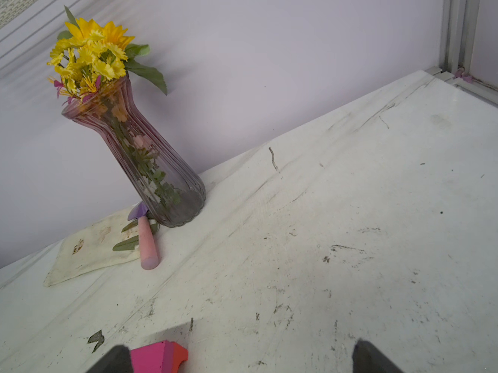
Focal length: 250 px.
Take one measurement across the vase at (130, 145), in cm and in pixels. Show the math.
Physical span ≈ 20.9 cm
Endpoints: (95, 94), (184, 223)
Apparent span = √((184 − 95)² + (223 − 94)²) = 157 px
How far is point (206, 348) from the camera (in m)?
0.275
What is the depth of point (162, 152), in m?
0.378
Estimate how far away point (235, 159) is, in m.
0.494
